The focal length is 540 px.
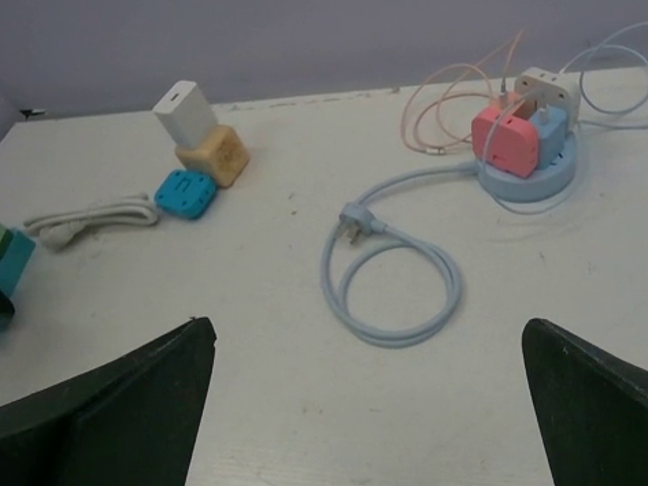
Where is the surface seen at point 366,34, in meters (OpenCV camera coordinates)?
(0.055, -0.263, 0.689)

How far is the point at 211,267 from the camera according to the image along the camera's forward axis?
0.600 m

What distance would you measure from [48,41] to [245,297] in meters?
0.550

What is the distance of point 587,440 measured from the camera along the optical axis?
0.329 feet

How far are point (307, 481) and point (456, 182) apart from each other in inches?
13.00

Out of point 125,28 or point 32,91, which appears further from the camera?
point 32,91

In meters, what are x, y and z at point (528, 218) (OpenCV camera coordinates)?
(0.199, -0.024, 0.511)

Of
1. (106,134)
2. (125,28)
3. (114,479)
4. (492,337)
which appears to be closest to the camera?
(114,479)

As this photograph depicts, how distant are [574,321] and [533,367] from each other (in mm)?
339

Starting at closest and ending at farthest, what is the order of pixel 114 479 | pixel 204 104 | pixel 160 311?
pixel 114 479
pixel 160 311
pixel 204 104

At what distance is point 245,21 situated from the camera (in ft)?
2.356

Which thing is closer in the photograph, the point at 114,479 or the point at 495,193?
the point at 114,479

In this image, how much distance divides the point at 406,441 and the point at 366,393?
2.15 inches

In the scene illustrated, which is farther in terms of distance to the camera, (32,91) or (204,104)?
(32,91)

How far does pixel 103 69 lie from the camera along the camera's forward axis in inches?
33.49

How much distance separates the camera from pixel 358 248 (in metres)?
0.553

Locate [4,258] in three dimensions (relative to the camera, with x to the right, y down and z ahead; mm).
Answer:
(-381, 19, 676)

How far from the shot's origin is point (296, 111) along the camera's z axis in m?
0.727

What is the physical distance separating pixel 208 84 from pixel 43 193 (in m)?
0.279

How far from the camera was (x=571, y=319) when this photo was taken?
1.425ft

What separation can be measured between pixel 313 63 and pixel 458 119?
23.2 cm

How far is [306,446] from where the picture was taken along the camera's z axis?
0.443 m

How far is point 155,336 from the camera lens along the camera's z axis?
56.7cm
